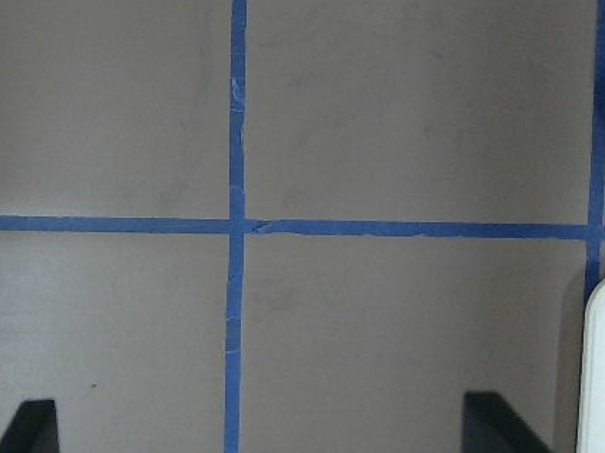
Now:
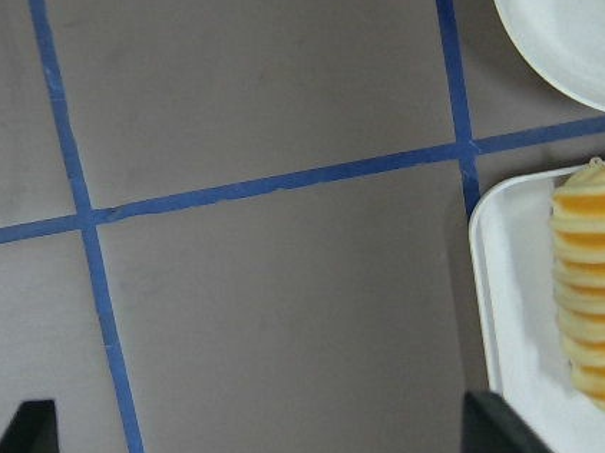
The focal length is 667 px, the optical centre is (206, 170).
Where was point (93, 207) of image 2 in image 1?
[246, 216]
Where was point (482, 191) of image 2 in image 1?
[603, 274]
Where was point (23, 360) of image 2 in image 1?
[144, 349]
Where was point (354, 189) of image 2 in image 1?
[489, 249]
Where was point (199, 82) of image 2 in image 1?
[371, 122]
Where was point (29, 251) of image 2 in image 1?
[175, 246]
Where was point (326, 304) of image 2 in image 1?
[441, 351]
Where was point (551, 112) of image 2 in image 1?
out of view
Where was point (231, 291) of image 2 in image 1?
[356, 321]
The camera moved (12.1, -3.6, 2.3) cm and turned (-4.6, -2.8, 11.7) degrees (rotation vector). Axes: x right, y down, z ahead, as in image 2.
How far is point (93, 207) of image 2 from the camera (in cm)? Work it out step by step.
Match in image 1: (246, 216)
Lens distortion: small
Without the rotation = (246, 216) rotated by (4.6, 2.8, -11.7) degrees = (282, 150)
Disparity in x = 282 - 93 = 189 px
Pixels from centre = 282 - 206 = 76 px
Depth = (focal length * move right - pixels from centre * move ahead) / disparity = (667 * 12.1 - 76 * 2.3) / 189 = (8070.7 - 174.8) / 189 = 7895.9 / 189 = 41.8 cm
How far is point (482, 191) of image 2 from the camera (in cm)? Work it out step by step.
Match in image 1: (603, 274)
Lens distortion: small
Without the rotation = (603, 274) rotated by (4.6, 2.8, -11.7) degrees = (654, 135)
Disparity in x = 654 - 482 = 172 px
Pixels from centre = 654 - 206 = 448 px
Depth = (focal length * move right - pixels from centre * move ahead) / disparity = (667 * 12.1 - 448 * 2.3) / 172 = (8070.7 - 1030.4) / 172 = 7040.3 / 172 = 40.9 cm
